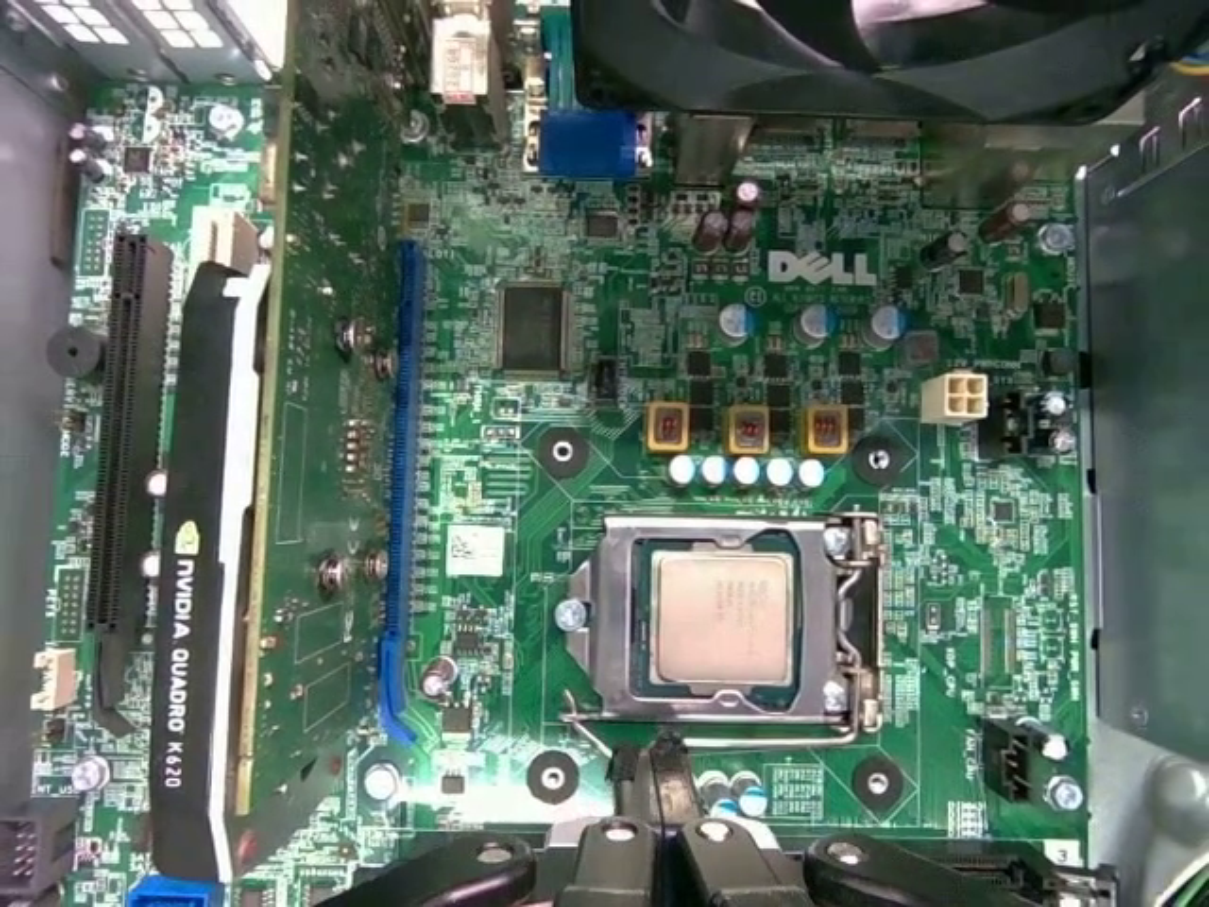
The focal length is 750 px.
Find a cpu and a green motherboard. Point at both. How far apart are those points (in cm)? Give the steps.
Cpu: pixel (728, 620), depth ~ 17.0 cm
Green motherboard: pixel (567, 265), depth ~ 18.1 cm
Difference in the image plane ~ 9.2 cm
Depth difference = 18.1 - 17.0 = 1.1 cm
Distance = sqrt(difference in the image plane**2 + depth difference**2) = sqrt(9.2**2 + 1.1**2) = 9.3 cm
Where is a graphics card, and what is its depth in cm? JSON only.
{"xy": [191, 567], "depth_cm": 10.4}
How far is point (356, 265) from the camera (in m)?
0.137
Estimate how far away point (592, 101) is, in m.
0.126
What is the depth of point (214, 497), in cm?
10.5
